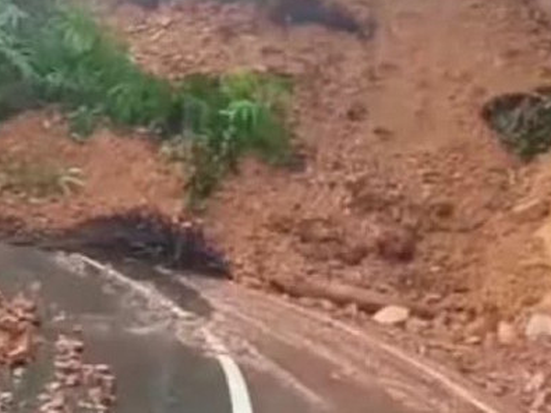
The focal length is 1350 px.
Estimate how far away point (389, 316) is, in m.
10.633
